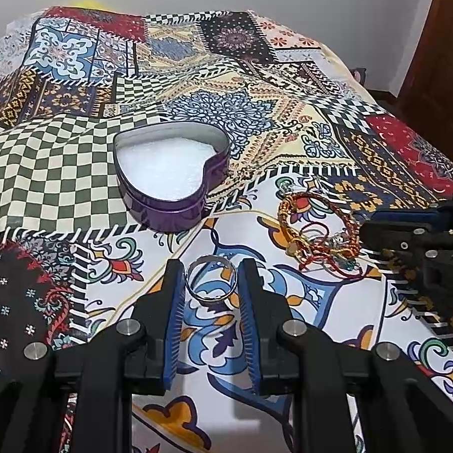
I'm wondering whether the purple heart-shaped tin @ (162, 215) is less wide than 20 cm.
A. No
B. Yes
B.
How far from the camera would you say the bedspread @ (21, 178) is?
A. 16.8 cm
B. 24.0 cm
B.
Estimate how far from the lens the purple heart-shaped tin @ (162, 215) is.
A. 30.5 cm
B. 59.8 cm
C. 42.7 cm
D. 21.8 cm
D.
